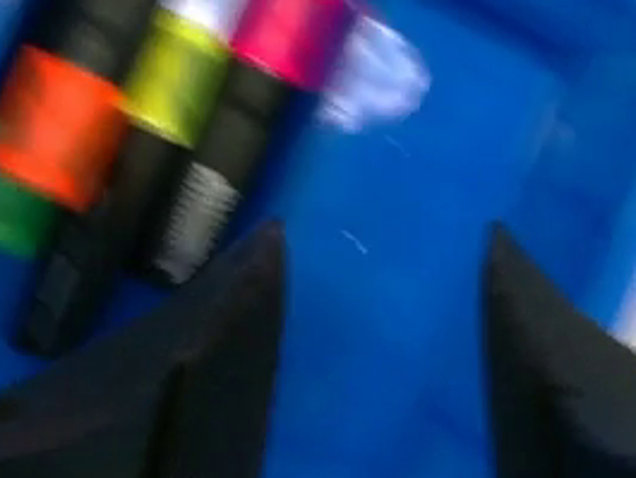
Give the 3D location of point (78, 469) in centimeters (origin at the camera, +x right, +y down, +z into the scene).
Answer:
(-1.5, 1.5, 6.5)

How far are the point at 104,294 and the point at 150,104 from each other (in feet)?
0.18

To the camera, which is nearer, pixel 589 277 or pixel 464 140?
pixel 589 277

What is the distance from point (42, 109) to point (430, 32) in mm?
126

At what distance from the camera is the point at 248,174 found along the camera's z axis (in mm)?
282

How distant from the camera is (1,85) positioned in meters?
0.26

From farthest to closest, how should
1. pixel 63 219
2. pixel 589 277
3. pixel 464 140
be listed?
pixel 464 140
pixel 63 219
pixel 589 277

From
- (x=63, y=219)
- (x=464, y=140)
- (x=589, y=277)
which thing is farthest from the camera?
(x=464, y=140)

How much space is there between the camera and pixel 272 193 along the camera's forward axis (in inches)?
11.60

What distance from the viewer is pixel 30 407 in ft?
0.27

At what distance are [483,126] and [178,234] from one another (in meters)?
0.11

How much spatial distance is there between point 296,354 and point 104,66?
0.11m

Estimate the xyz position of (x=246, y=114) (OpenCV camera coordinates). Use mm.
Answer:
(-21, -37, 277)

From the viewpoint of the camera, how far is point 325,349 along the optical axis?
0.32m

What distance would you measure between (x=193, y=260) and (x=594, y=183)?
119 millimetres

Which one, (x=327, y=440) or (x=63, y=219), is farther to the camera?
(x=327, y=440)

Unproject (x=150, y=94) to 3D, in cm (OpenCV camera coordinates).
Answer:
(-4.7, -4.1, 26.8)

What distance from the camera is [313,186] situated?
30.5 centimetres

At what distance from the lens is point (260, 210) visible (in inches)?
11.63

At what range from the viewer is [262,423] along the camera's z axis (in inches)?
5.22

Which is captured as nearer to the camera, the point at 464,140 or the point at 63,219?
the point at 63,219

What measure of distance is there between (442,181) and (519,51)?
2.05 inches

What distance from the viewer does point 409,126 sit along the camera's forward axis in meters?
0.31
